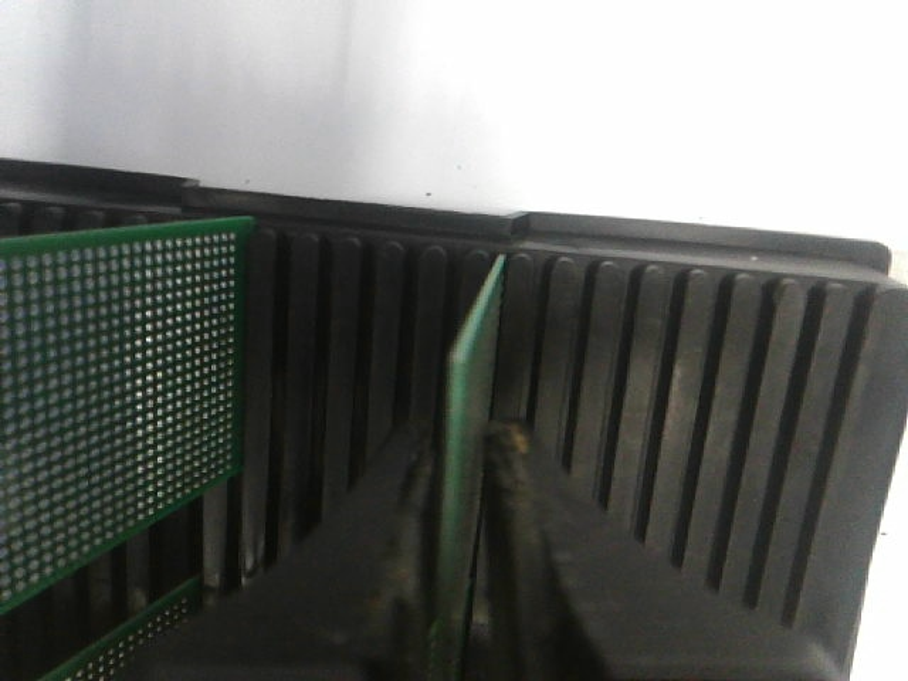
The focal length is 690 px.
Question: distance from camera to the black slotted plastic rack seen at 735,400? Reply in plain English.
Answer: Roughly 15 cm.

